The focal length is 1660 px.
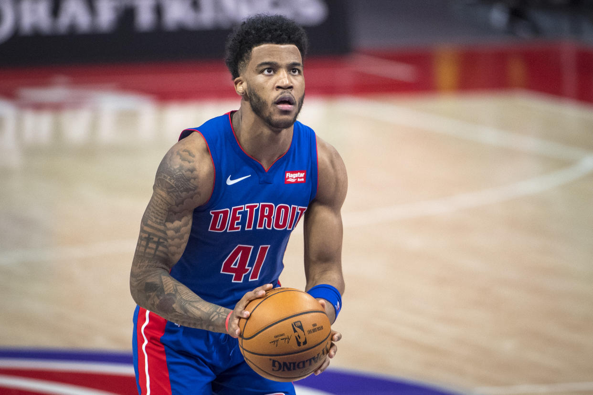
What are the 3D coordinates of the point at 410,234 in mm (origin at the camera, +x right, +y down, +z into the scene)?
(1083, 351, 15680)

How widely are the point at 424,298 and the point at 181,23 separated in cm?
1813

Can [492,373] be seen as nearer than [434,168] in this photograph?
Yes

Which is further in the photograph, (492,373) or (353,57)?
(353,57)

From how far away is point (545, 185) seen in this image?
18625mm

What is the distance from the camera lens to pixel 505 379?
10.3m

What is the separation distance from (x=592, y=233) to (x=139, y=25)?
15691 millimetres

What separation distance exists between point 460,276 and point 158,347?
7390 millimetres

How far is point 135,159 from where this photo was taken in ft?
66.8

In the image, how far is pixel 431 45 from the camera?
39.6 m

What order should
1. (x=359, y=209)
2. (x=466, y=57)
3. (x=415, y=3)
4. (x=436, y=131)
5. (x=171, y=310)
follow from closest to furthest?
(x=171, y=310) < (x=359, y=209) < (x=436, y=131) < (x=466, y=57) < (x=415, y=3)

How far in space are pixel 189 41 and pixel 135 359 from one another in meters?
24.6

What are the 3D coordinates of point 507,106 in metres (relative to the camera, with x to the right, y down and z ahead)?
(3.43, -1.48, 26.84)

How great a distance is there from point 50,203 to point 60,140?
207 inches

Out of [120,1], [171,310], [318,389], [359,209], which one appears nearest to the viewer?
[171,310]

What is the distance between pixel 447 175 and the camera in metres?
19.4

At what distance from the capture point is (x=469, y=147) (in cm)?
2180

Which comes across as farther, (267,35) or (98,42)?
(98,42)

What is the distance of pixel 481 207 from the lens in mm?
17156

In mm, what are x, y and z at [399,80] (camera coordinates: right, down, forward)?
(1956, -2218, 31328)

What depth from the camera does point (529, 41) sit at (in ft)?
131

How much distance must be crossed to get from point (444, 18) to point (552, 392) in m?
37.3

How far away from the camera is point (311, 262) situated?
22.5 ft
